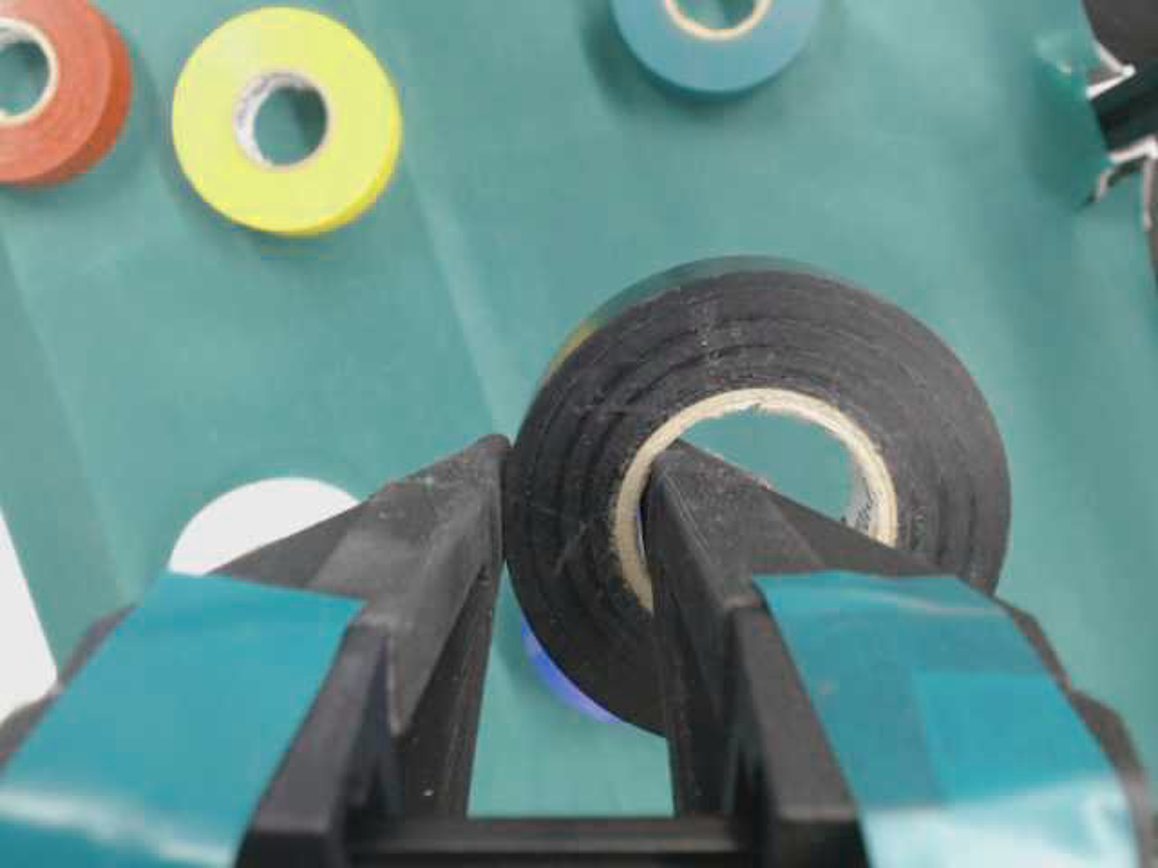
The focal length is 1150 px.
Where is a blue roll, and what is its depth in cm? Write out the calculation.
Location: (697, 58)
Edge pixels: (630, 47), (802, 47)
Apparent size = 802 - 630 = 172 px
Actual size ~ 5.8 cm
Distance = focal length * actual size / apparent size = 1150 * 5.8 / 172 = 38.8 cm
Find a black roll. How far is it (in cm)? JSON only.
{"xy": [717, 333], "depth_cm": 14.4}
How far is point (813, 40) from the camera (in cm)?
40.4
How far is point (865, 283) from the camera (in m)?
0.41
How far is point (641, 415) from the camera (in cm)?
14.7
